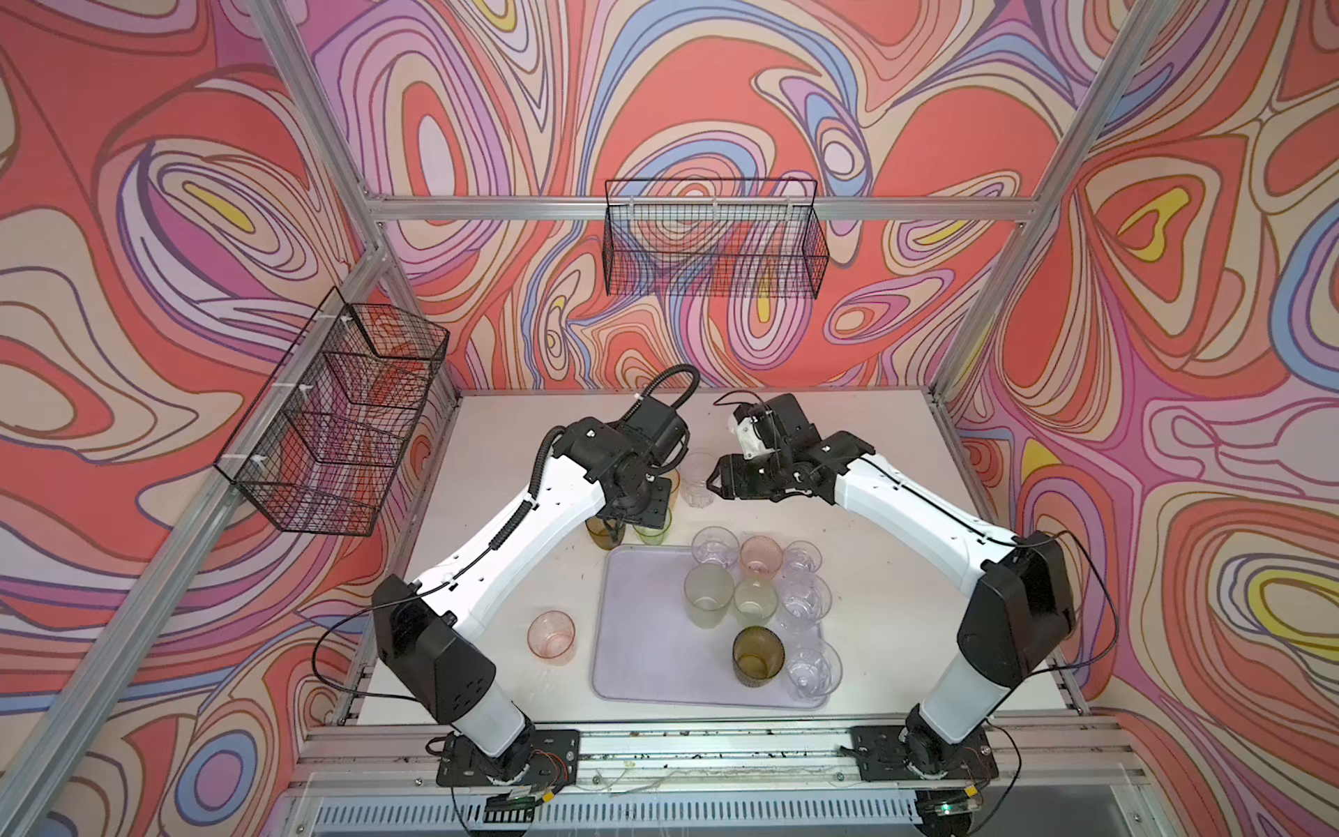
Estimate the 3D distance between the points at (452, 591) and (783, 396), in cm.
44.6
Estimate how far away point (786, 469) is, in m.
0.654
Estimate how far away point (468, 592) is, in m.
0.433
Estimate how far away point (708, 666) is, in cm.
83.3
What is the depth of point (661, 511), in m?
0.679
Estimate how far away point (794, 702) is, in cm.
79.8
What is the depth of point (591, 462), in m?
0.506
